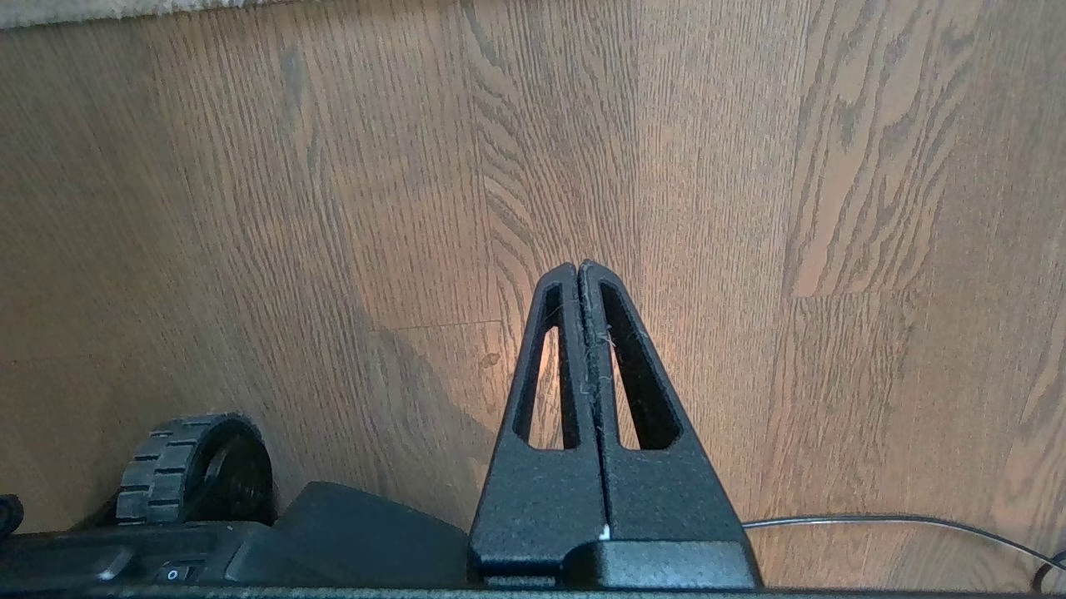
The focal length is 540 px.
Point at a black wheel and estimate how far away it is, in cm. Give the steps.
Position in the image: (197, 471)
Opposite edges: (126, 469), (270, 467)
Apparent size = √((270 − 126)² + (469 − 467)²) = 144 px
Real size ≈ 12.1 cm
Distance from the camera = focal length × real size ÷ apparent size = 540 × 12.1 ÷ 144 = 45.4 cm
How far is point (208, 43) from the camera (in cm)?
40.1
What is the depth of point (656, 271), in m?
0.465
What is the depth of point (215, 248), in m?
0.467
